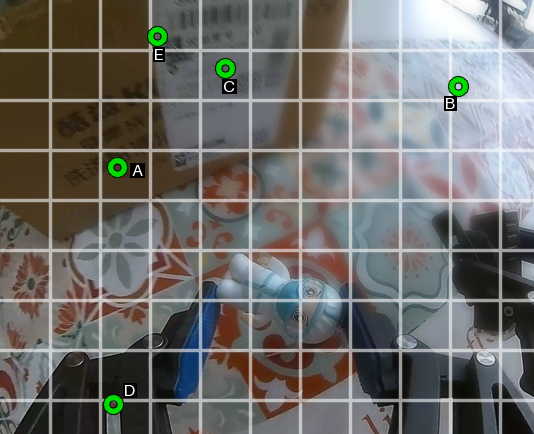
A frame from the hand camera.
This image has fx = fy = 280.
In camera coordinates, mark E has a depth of ten centimetres.
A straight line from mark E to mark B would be thirty-seven centimetres long.
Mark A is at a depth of fifteen centimetres.
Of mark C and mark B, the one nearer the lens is mark C.
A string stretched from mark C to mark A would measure nine centimetres.
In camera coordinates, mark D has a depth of thirteen centimetres.
